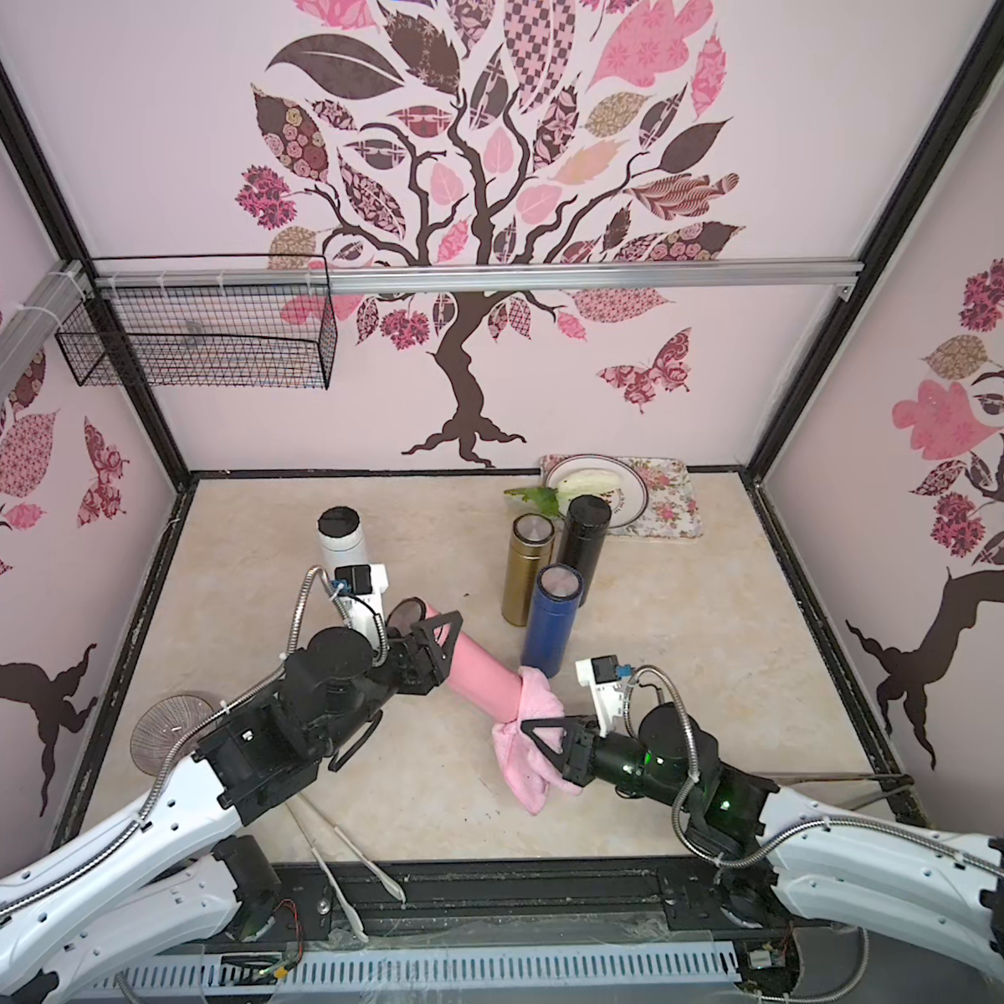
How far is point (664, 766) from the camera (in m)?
0.612
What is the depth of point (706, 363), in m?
1.125
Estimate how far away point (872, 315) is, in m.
0.963
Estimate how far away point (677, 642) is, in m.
0.991
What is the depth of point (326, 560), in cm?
90.0
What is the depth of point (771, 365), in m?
1.131
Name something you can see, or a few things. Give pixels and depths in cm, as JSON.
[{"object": "gold thermos", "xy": [533, 537], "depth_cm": 85.9}, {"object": "metal tongs", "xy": [382, 876], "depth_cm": 75.1}, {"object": "floral rectangular tray", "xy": [673, 511], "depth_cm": 117.5}, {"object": "toy napa cabbage", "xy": [573, 484], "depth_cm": 115.5}, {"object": "white round plate", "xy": [604, 476], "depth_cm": 116.8}, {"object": "black wire basket", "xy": [110, 336], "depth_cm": 98.0}]
